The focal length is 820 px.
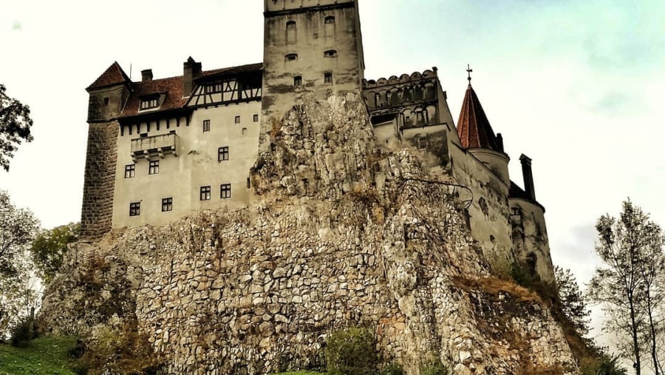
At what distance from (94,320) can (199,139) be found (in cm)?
1451

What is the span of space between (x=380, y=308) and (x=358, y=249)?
14.1 ft

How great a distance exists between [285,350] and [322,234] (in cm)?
791

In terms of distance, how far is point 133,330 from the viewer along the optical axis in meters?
52.4

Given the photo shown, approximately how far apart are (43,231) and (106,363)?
57.7ft

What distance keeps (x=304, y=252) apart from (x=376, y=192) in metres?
6.28

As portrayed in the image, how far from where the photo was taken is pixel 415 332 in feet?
154

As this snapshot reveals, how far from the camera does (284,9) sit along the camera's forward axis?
198ft

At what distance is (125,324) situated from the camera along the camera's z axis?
52.8m

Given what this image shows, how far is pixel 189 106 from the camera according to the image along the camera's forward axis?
59.5 m

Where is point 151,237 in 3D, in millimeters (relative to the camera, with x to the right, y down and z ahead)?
(-12411, 3452, 56000)

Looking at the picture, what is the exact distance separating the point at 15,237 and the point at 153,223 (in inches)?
359

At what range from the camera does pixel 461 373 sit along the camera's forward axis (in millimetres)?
44094

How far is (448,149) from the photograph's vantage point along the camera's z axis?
54.8 meters

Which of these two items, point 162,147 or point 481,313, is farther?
point 162,147

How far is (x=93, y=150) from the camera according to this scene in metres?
60.6

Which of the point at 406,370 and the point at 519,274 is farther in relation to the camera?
the point at 519,274

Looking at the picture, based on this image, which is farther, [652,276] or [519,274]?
[519,274]

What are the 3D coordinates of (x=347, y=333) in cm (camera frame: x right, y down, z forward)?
(88, 852, 4747)

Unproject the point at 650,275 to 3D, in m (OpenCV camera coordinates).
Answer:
(18.34, 5.07, 47.00)

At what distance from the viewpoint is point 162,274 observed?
2133 inches
